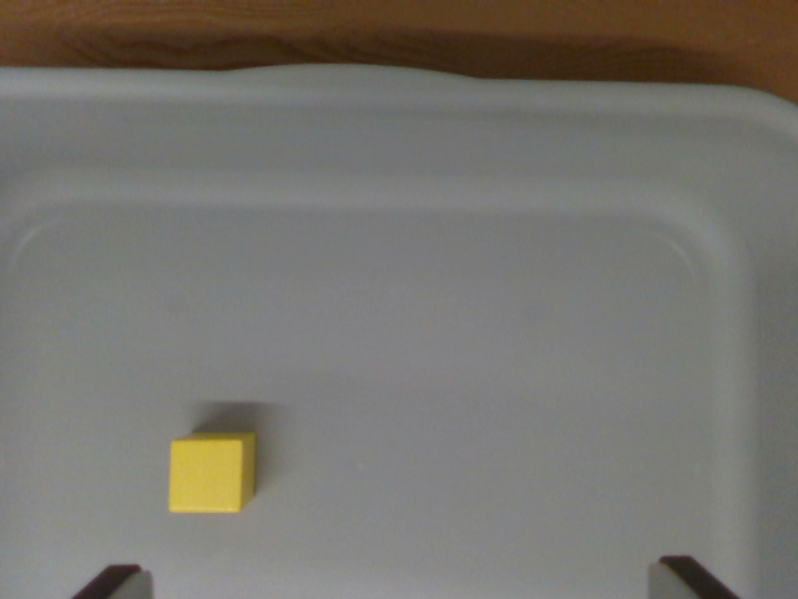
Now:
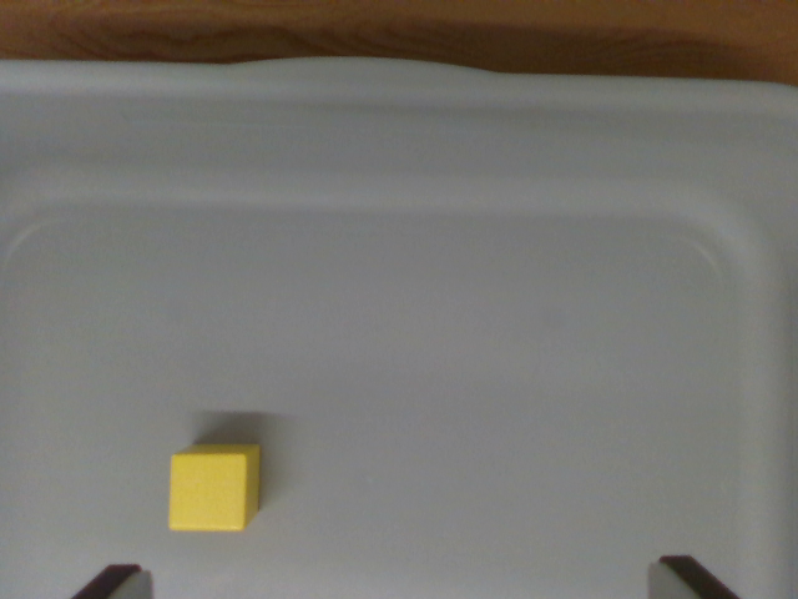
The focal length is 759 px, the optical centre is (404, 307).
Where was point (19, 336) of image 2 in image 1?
[26, 330]
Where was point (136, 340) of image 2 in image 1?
[137, 333]
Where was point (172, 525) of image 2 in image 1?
[172, 508]
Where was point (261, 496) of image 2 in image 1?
[257, 480]
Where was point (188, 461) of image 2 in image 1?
[187, 446]
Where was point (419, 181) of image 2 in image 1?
[407, 182]
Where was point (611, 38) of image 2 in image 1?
[589, 45]
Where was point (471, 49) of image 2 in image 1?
[456, 56]
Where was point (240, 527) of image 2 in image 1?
[236, 509]
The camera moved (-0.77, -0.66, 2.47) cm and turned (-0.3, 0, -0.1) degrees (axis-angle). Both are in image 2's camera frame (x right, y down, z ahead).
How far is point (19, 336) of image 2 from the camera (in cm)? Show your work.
Match in image 1: (26, 330)
Lens distortion: small
Corrected for the turn = (26, 330) rotated by (0.3, 0, 0.1) degrees = (26, 325)
Parallax in y = 325 - 336 = -11 px
Pixels from centre = 325 - 307 = 18 px
Depth = (focal length · move down - pixels from centre · move ahead) / parallax = (759 · (-0.66) - 18 · 2.47) / (-11) = (-500.94 - 44.46) / (-11) = -545.4 / (-11) = 49.6 cm
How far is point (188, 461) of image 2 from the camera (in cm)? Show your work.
Match in image 1: (187, 446)
Lens distortion: small
Corrected for the turn = (187, 446) rotated by (0.3, 0, 0.1) degrees = (187, 442)
Parallax in y = 442 - 461 = -19 px
Pixels from centre = 442 - 307 = 135 px
Depth = (focal length · move down - pixels from centre · move ahead) / parallax = (759 · (-0.66) - 135 · 2.47) / (-19) = (-500.94 - 333.45) / (-19) = -834.39 / (-19) = 43.9 cm
